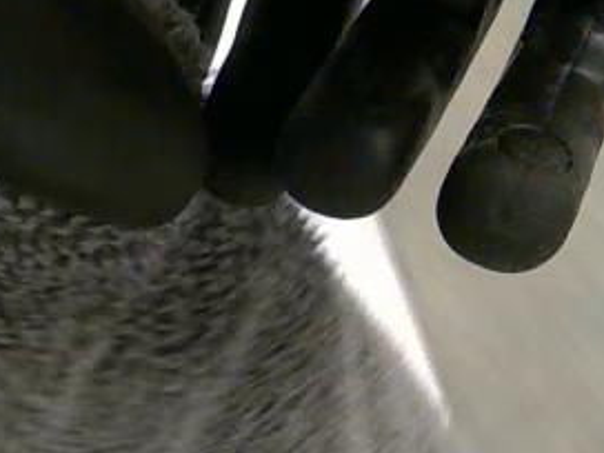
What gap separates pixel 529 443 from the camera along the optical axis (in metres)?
0.628

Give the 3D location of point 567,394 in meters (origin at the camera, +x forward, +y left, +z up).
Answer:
(0.625, -0.185, -0.118)

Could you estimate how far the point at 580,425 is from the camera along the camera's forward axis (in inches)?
24.18

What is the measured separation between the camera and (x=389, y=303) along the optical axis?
0.665 metres

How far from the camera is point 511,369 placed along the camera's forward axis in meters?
0.650

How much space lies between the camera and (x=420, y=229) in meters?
0.721

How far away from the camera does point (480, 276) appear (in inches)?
26.94

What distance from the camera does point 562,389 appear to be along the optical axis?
0.628m

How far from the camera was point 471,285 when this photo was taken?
0.686 metres

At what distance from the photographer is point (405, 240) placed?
72.6 cm
